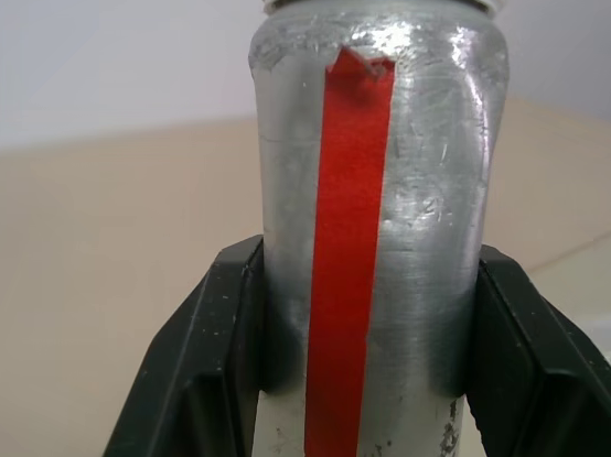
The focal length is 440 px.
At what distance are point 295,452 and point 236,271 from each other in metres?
0.035

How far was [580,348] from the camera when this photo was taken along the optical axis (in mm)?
62

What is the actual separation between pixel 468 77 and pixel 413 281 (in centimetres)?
3.2

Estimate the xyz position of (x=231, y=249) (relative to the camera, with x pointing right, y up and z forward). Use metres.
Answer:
(-0.014, -0.004, 0.084)

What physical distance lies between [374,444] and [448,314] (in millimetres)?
26

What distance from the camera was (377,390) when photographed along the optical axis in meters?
0.072

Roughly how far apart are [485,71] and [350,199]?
0.029 metres

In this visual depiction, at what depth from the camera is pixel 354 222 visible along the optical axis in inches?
2.59

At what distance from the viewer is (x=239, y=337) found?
0.064 m

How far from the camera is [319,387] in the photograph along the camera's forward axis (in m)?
0.073

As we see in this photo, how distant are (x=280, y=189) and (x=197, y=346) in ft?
0.089

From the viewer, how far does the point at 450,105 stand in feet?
0.209

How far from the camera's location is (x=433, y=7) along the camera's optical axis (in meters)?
0.062

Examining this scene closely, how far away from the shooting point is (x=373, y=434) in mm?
74

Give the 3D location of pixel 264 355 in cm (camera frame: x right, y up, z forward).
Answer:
(-0.8, -2.4, 8.2)

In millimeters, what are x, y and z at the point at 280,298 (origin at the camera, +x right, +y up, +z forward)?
(-4, -12, 76)

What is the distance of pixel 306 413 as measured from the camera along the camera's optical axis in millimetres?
75
